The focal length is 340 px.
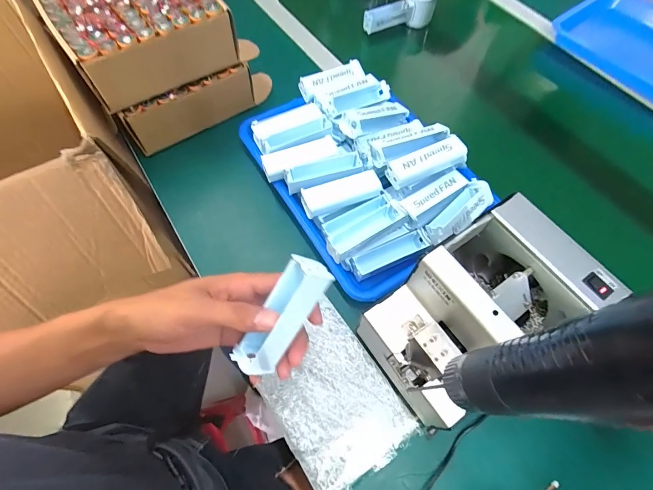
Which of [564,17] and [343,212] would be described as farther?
[564,17]

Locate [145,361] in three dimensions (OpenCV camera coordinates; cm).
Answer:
(-31.1, 19.9, 59.0)

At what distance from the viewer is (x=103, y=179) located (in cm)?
40.3

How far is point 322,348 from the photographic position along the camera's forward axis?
0.398 meters

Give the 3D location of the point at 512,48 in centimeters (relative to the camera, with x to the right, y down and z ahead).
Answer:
(59.5, -62.7, 109.8)

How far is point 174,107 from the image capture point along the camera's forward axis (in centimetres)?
48.3

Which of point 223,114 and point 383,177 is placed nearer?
point 383,177

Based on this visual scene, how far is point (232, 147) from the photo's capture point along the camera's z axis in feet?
1.800

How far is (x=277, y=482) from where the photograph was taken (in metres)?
0.504

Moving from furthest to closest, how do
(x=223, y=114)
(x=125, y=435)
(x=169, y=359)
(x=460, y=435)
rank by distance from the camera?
(x=169, y=359)
(x=223, y=114)
(x=125, y=435)
(x=460, y=435)

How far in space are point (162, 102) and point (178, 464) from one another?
1.605 feet

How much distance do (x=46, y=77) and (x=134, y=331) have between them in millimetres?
547

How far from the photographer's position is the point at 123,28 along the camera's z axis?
16.01 inches

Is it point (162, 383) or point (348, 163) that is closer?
point (348, 163)

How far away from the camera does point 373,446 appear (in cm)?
35.6

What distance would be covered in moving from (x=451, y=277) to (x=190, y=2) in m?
0.460

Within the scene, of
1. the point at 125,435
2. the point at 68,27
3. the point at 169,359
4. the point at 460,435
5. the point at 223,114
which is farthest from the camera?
the point at 169,359

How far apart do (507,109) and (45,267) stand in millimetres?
1499

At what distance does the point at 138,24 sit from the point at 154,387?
0.540m

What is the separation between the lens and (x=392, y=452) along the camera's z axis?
0.354 metres

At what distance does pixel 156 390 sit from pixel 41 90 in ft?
1.791

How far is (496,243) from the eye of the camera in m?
0.335

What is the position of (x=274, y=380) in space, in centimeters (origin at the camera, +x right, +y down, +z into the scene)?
(-5.7, 14.9, 37.8)
